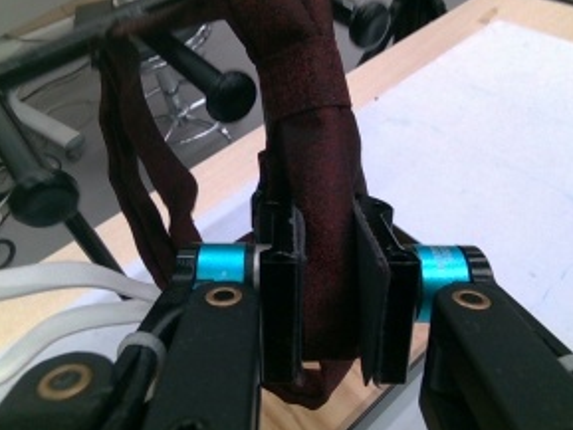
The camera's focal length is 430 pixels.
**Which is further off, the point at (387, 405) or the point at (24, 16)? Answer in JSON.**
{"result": "point at (24, 16)"}

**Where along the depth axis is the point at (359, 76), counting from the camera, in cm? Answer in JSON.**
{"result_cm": 44.1}

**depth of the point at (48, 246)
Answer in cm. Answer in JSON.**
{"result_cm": 118.2}

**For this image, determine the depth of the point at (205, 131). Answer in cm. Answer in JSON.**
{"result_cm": 129.4}

